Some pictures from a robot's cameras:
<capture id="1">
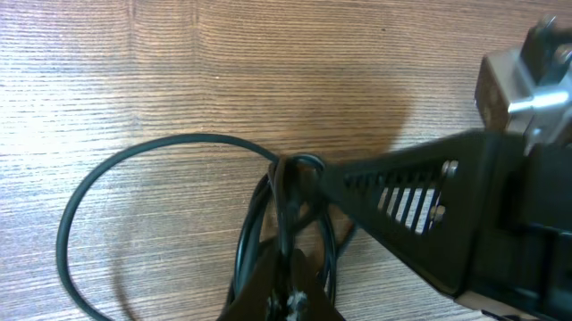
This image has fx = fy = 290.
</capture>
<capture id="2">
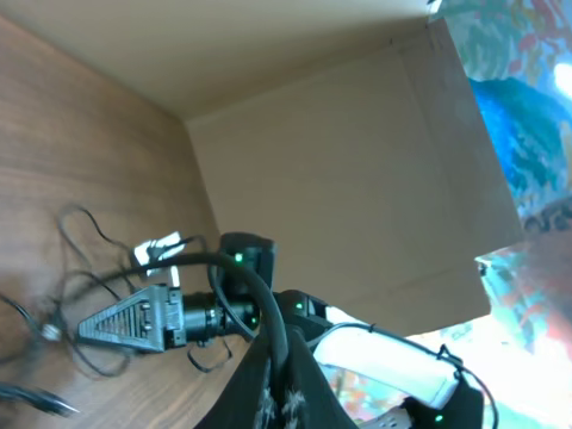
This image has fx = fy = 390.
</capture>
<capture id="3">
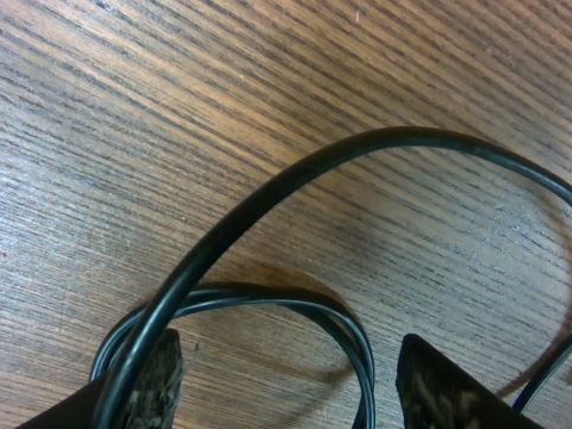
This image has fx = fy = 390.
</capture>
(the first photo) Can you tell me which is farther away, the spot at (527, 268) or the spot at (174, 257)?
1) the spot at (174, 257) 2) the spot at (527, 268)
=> 1
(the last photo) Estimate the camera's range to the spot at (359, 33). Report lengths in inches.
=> 3 inches
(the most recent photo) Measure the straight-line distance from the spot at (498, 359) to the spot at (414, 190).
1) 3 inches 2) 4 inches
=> 1
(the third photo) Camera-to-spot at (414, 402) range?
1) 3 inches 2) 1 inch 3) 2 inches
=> 1
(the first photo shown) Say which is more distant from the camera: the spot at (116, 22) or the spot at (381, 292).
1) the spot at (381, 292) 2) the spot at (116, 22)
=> 1
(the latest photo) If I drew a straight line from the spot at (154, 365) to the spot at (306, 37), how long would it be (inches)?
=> 3 inches
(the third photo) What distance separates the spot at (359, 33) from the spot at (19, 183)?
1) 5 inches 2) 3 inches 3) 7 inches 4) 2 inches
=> 2
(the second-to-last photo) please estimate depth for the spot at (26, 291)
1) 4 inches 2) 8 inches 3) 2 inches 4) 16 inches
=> 4
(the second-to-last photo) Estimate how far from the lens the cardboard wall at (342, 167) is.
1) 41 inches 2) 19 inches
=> 1
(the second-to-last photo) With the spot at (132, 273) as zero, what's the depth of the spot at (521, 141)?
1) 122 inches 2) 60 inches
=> 2
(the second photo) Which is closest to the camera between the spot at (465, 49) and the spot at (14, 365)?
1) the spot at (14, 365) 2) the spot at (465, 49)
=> 1
